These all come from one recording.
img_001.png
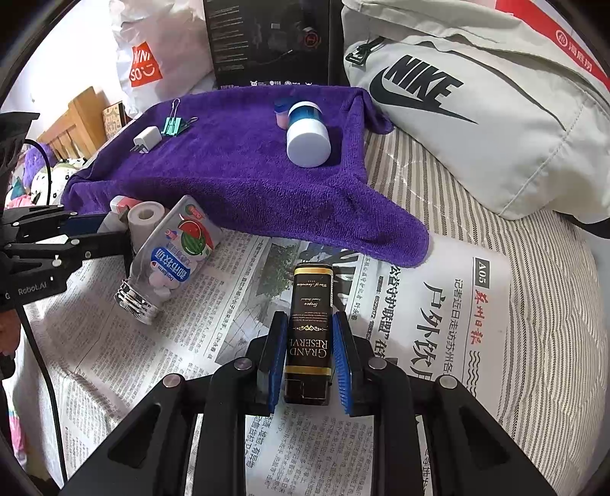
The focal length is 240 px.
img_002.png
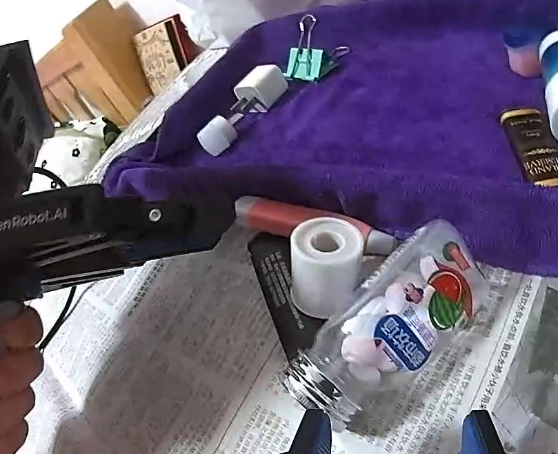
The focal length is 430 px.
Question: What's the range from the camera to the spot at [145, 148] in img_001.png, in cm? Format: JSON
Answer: {"result_cm": 22.0}

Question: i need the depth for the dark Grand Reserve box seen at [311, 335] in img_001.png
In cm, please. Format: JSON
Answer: {"result_cm": 10.9}

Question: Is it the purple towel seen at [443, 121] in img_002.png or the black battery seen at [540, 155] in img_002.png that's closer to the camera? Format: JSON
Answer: {"result": "black battery"}

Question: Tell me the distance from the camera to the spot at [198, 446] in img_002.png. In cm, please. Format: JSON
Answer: {"result_cm": 16.8}

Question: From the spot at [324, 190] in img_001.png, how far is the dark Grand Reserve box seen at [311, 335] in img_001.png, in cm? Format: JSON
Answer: {"result_cm": 7.6}

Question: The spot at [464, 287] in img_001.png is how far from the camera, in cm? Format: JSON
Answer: {"result_cm": 12.4}

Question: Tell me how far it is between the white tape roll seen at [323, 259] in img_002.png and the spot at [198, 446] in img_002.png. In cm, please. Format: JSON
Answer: {"result_cm": 9.9}

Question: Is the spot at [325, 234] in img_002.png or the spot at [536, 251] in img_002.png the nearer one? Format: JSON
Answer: {"result": "spot at [536, 251] in img_002.png"}

